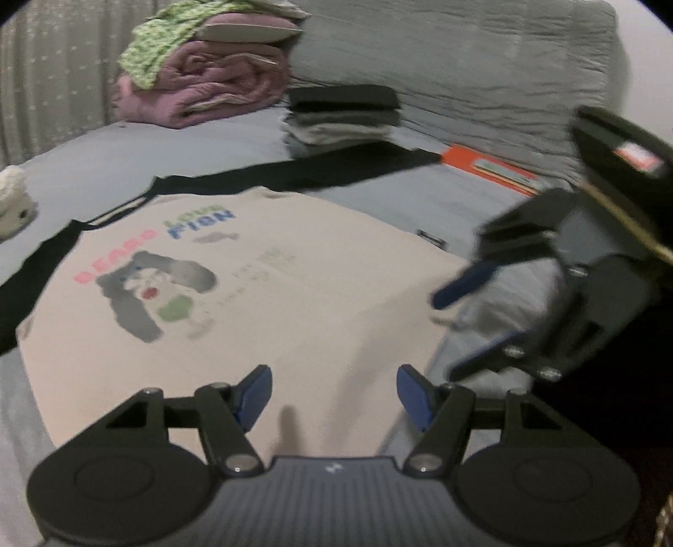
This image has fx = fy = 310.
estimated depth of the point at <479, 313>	26.7 cm
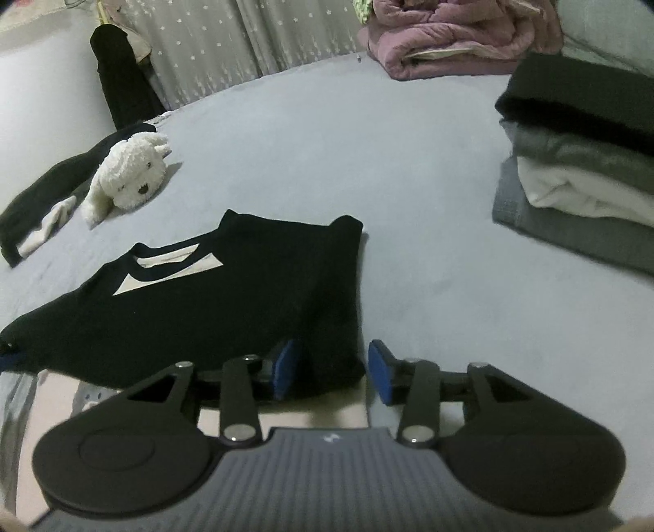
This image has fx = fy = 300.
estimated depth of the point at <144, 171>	45.3 cm
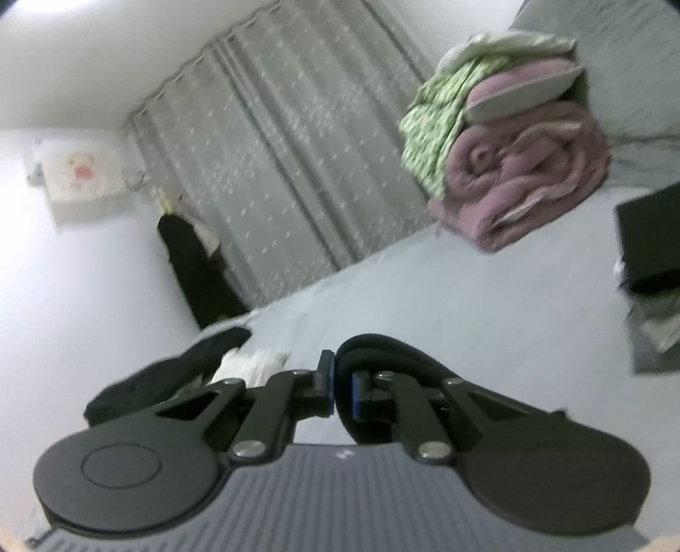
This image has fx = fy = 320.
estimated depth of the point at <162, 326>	211.1 cm
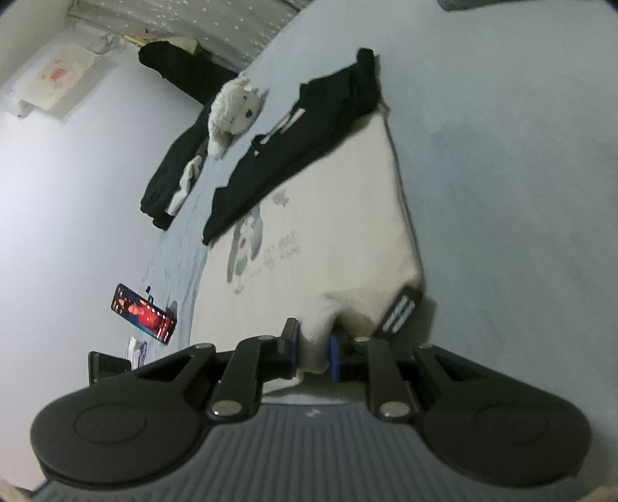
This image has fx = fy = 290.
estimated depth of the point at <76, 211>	154.5 cm
